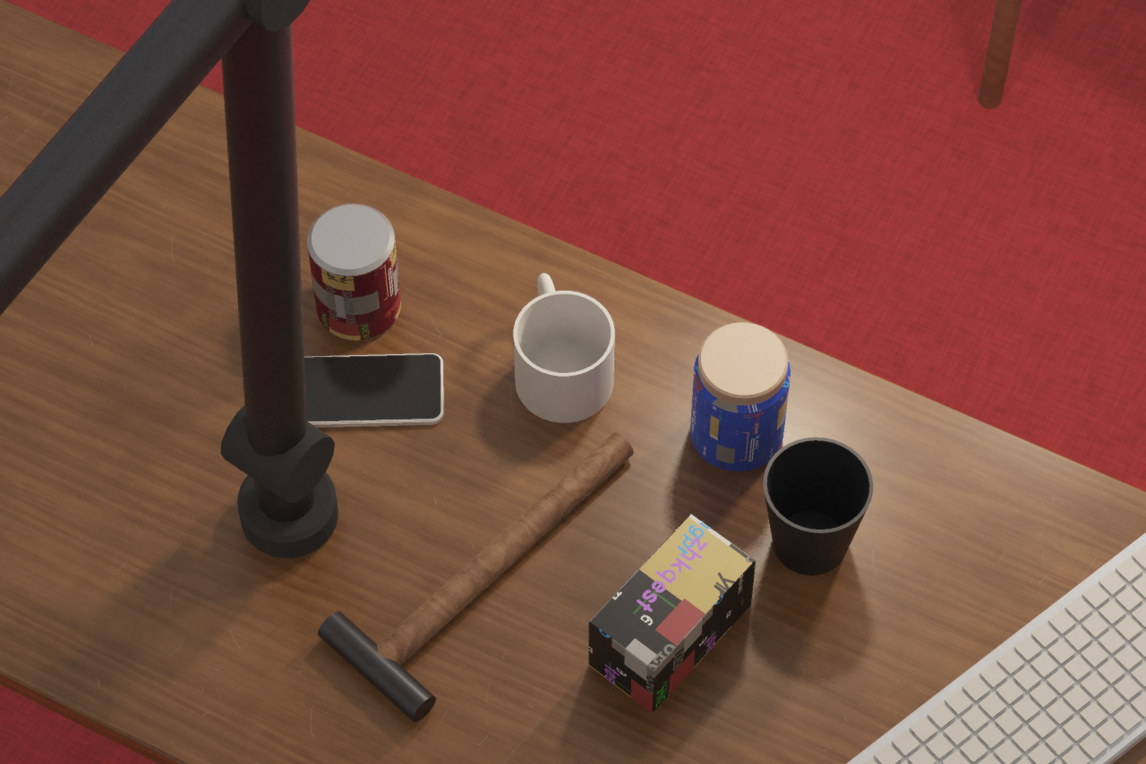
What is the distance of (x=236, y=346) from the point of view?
2.547 meters

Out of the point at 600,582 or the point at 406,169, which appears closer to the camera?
the point at 600,582

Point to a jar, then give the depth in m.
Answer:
(739, 396), 2.378 m

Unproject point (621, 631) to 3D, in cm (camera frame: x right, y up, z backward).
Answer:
(3.8, -19.7, -231.4)

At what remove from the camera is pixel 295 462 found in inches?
91.40

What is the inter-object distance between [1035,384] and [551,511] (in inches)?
38.75

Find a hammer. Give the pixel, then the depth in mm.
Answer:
(465, 586), 2397 mm

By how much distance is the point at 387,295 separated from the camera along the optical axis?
8.229 ft

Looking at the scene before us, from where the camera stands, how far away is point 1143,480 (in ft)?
10.471

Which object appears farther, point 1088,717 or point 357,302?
point 357,302

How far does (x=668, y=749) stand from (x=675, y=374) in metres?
0.352

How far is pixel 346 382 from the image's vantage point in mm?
2518

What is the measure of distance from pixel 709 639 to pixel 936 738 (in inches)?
7.80

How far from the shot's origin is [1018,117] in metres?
3.447

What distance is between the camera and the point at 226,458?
2.358m

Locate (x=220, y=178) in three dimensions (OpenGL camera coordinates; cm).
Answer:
(-31.7, 18.3, -264.0)

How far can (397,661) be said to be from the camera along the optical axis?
7.770ft

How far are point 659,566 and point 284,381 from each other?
33.9 centimetres

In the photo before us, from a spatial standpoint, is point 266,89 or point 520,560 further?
point 520,560
